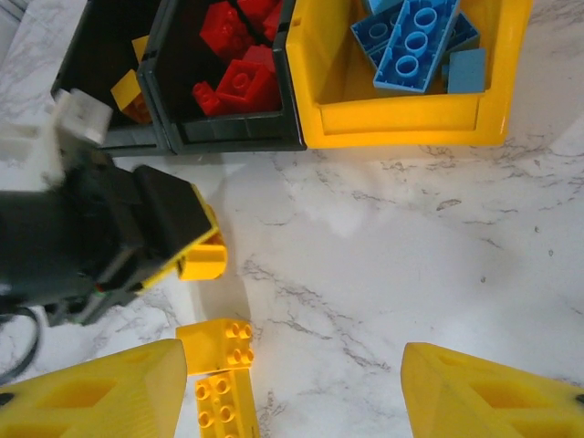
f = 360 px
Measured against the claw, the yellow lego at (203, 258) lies left.
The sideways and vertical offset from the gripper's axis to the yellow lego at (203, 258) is 60 millimeters left and 49 millimeters down.
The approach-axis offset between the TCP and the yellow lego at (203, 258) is 136 millimeters.
